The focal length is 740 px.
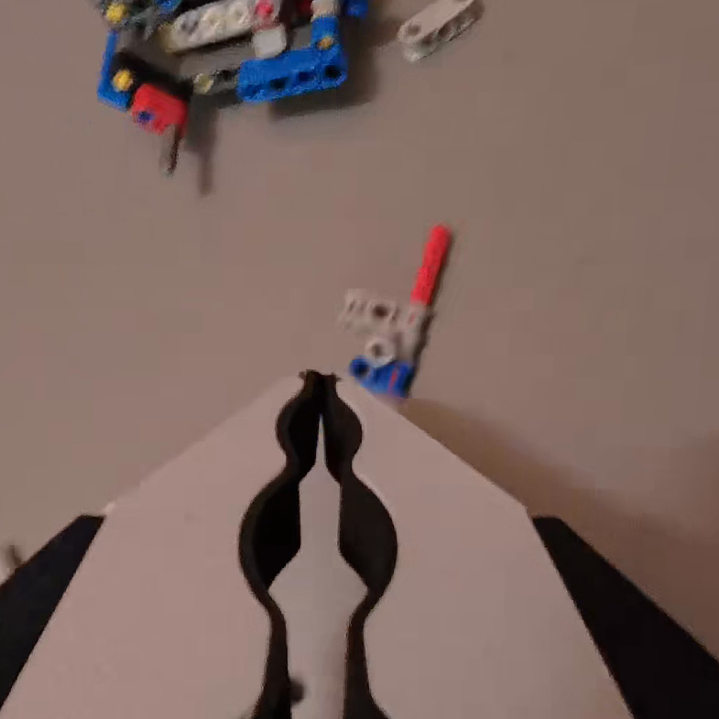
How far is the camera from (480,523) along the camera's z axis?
3.77 inches

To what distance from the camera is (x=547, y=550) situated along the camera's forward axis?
0.09 metres

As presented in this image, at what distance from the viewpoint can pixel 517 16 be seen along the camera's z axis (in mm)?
228

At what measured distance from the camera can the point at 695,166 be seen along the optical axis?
200mm

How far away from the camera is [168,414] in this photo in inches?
8.04

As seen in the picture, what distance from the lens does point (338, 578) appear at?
7.01 inches
